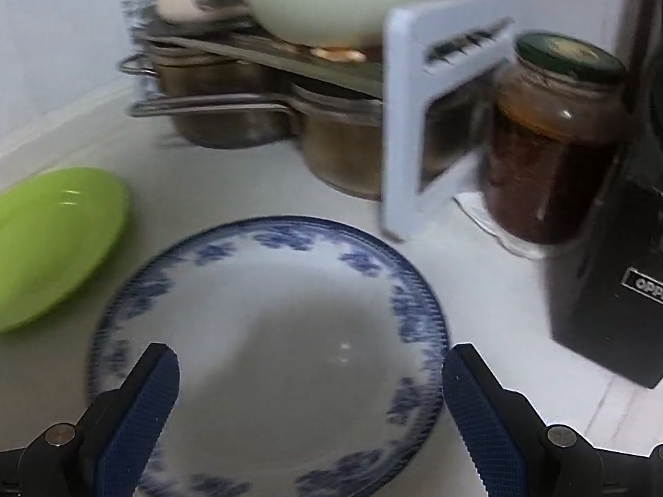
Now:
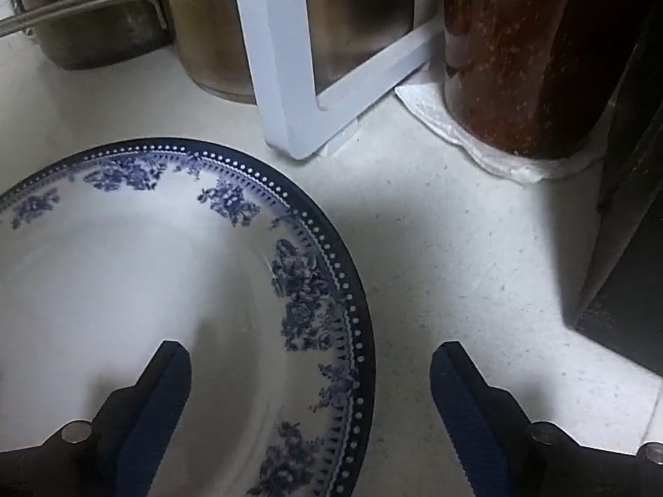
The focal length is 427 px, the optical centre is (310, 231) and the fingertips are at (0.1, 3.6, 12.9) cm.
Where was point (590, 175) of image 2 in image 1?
[575, 254]
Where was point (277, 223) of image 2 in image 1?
[393, 278]
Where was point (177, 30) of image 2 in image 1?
[306, 138]
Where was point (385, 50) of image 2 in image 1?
[452, 167]
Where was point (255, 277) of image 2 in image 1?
[380, 309]
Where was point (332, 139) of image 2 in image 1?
[420, 227]
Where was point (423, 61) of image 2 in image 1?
[475, 176]
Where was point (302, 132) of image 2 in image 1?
[408, 224]
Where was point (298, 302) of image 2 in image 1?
[407, 325]
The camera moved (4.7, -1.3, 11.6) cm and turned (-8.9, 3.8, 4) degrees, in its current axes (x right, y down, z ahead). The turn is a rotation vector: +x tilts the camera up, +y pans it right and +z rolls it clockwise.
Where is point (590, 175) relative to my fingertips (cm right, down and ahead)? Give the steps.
In image 1: (575, 254)
Lens distortion: too large to triangulate
Estimated depth ≈ 17.8 cm
Right of the camera ≈ 13.9 cm
Down from the camera ≈ -2.8 cm
Offset = (right, down, depth) - fingertips = (13.9, -2.8, 17.8) - (0.1, 3.6, 12.9) = (13.8, -6.4, 4.9) cm
Would the fingertips close on that exact spot? no
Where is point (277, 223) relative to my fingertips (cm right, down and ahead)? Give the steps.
In image 1: (393, 278)
Lens distortion: small
With the camera's turn undone = (393, 278) rotated by (8.9, -3.8, -4) degrees = (364, 207)
Parallax in x = 364 - 277 = 87 px
Pixels from centre = 364 - 310 = 54 px
Depth = (focal length × move right - pixels from centre × move ahead) / parallax = (427 × 4.7 - 54 × 11.6) / 87 = (2006.9 - 626.4) / 87 = 1380.5 / 87 = 15.9 cm
Right of the camera = (x - centre x) × depth / focal length = (277 - 310) × 15.9 / 427 = -1.2 cm
Down from the camera = (y - centre y) × depth / focal length = (223 - 231) × 15.9 / 427 = -0.3 cm
Offset = (right, down, depth) - fingertips = (-1.2, -0.3, 15.9) - (0.1, 3.6, 12.9) = (-1.3, -3.9, 3.0) cm
Would the fingertips close on that exact spot? no
